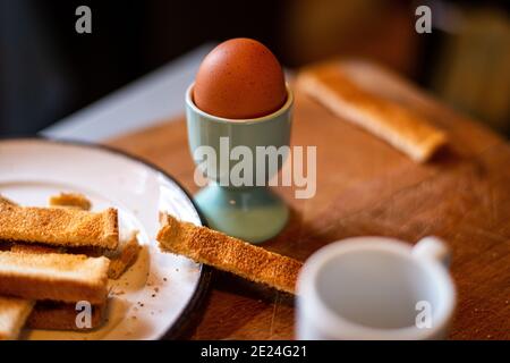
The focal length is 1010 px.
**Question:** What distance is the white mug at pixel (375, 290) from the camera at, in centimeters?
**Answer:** 42 centimeters

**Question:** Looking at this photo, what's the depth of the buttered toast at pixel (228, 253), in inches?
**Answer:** 19 inches

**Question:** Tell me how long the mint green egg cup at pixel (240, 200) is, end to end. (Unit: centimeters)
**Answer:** 9 centimeters

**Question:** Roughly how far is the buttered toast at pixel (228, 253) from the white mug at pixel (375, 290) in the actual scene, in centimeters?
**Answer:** 8 centimeters

